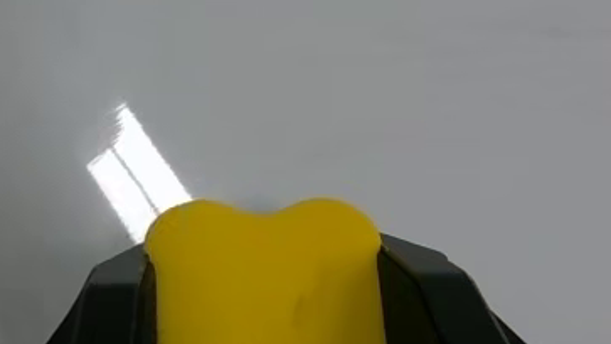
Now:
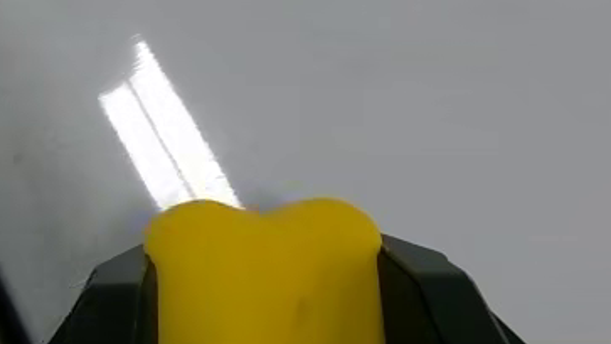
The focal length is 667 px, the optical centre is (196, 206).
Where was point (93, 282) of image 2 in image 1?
on the gripper
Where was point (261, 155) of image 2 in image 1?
hidden
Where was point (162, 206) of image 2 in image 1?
hidden
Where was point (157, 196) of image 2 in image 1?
hidden
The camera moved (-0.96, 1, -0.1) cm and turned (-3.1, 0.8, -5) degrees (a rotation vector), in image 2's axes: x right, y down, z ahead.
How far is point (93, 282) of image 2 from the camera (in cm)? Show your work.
Same point in image 1: it moves with the camera, so can't triangulate
Depth by eye ≈ 8.1 cm
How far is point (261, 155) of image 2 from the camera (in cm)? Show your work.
Same point in image 1: hidden, so can't triangulate
Depth by eye ≈ 11.4 cm
